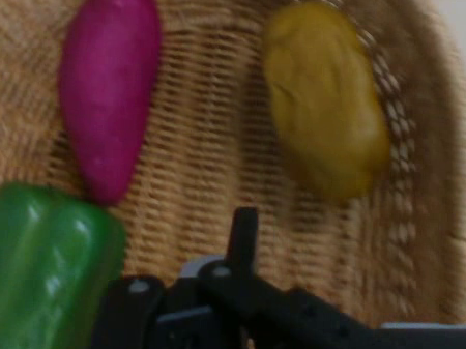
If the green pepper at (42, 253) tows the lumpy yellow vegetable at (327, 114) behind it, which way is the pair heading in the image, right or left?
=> left
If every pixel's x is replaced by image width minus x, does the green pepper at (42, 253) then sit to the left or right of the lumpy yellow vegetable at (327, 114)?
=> right
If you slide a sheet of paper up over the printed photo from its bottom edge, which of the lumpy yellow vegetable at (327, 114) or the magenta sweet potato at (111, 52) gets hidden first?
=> the lumpy yellow vegetable
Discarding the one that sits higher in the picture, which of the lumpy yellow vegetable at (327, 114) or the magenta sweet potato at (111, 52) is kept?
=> the lumpy yellow vegetable
